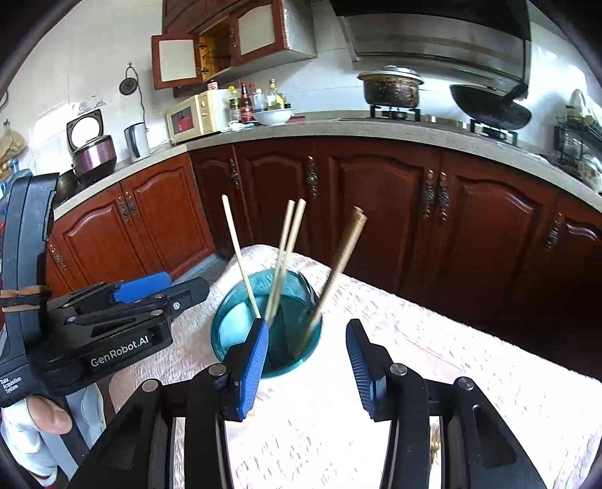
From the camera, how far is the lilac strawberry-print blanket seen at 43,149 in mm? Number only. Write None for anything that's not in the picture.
None
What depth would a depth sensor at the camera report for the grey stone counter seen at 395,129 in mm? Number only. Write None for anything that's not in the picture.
517
